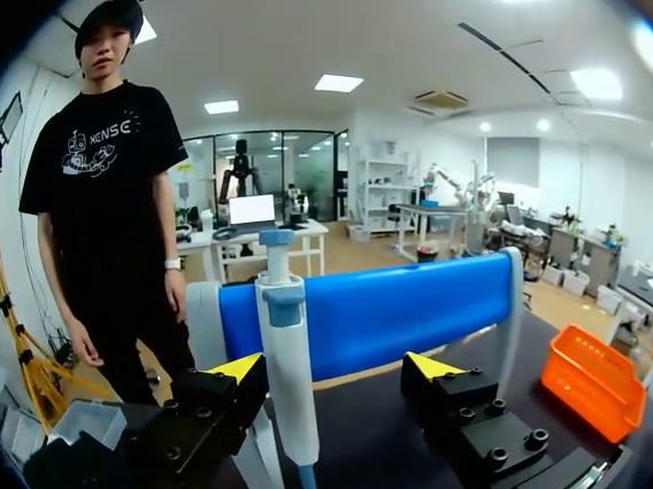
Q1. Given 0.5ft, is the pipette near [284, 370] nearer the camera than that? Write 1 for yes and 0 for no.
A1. 1

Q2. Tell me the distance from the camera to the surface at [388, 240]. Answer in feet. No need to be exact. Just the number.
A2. 14

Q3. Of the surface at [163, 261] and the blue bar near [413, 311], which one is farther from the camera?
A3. surface at [163, 261]

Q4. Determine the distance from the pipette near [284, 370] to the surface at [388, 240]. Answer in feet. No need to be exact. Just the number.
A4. 14

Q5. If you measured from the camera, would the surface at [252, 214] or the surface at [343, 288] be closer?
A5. surface at [343, 288]

